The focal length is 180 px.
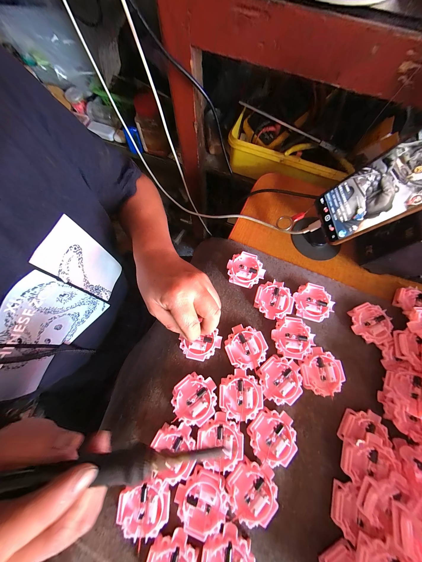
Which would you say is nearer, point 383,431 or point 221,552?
point 221,552

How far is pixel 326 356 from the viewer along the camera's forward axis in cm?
23.2

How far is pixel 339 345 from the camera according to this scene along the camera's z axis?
0.825 ft

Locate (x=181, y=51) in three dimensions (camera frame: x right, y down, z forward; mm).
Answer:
(-41, -318, 247)

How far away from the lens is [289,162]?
346 millimetres

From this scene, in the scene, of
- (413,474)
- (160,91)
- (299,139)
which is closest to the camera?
(413,474)

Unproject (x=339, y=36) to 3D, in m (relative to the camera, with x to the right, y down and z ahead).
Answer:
(0.142, -0.270, 0.196)

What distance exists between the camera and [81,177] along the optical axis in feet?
0.702

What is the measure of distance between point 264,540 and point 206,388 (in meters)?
0.160

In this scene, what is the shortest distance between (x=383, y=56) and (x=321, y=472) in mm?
474

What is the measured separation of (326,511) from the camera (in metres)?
0.199

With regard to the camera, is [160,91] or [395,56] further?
[160,91]

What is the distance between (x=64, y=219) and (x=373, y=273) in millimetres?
438

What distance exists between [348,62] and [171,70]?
0.230 m

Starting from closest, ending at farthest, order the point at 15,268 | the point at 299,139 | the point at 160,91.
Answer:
the point at 15,268
the point at 160,91
the point at 299,139

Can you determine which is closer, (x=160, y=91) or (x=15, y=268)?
(x=15, y=268)

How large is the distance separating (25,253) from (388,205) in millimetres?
369

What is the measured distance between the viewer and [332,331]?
0.839 feet

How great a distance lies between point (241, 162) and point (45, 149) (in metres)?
0.339

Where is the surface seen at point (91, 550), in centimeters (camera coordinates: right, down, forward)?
(-12.5, 28.3, 18.7)

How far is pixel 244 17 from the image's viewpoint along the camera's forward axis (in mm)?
206

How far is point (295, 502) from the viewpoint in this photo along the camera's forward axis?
0.657 ft

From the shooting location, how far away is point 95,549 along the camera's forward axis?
18.7cm
